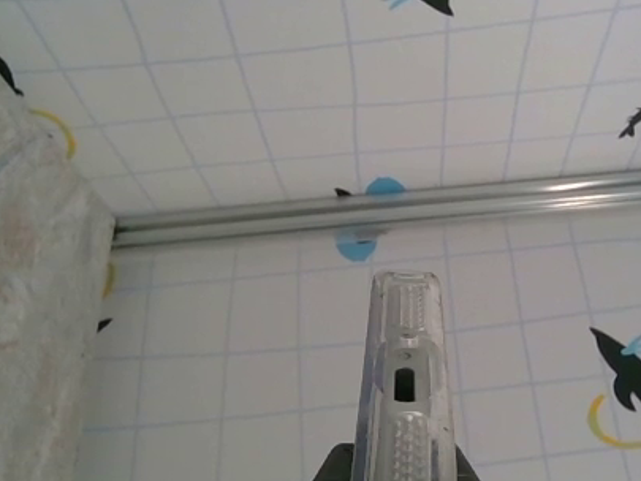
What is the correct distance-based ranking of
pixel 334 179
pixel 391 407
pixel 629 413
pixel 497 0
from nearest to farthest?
pixel 391 407
pixel 497 0
pixel 629 413
pixel 334 179

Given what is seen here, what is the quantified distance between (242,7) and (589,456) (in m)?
0.52

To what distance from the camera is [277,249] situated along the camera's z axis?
2.446 ft

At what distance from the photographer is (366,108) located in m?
0.61

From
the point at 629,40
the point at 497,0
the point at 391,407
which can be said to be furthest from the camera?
the point at 629,40

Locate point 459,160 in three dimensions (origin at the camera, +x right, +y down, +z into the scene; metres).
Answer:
(0.154, -0.088, 0.679)

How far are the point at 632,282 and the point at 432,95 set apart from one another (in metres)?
0.31

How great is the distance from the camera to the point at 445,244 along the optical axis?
71.7 cm

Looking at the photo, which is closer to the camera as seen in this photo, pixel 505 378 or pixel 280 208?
pixel 505 378

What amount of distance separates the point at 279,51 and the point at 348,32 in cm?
6.3

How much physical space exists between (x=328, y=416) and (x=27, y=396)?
27.7cm

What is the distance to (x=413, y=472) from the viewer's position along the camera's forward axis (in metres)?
0.07

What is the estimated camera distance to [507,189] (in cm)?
70.9

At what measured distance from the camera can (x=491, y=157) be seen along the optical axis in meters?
0.67

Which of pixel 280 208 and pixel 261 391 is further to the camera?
pixel 280 208

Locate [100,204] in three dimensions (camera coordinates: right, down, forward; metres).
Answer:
(-0.231, -0.037, 0.684)

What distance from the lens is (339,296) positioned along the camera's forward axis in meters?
0.70

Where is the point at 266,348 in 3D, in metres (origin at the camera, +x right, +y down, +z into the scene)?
(-0.058, 0.119, 0.686)

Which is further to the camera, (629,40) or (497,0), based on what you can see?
(629,40)

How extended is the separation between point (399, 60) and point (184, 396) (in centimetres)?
40.8

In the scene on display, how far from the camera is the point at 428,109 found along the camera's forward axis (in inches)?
24.00

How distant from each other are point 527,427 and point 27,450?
17.77 inches

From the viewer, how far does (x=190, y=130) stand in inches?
24.93
